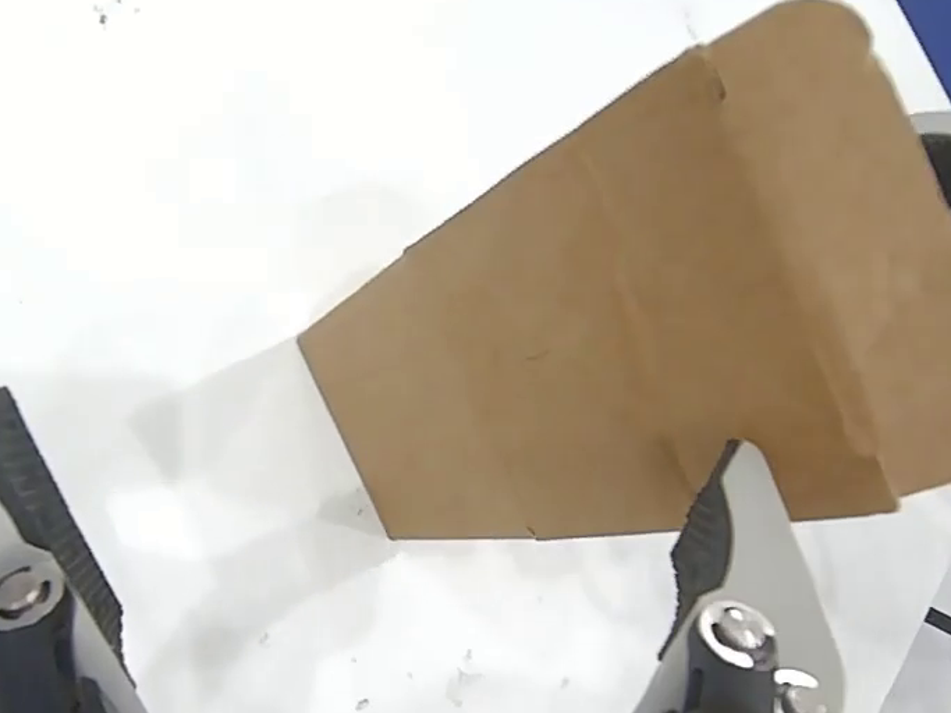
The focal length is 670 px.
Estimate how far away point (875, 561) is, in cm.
36.7
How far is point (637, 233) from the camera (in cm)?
11.7
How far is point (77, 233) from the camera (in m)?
0.209
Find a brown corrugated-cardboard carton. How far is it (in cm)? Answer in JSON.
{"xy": [738, 252], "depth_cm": 11.0}
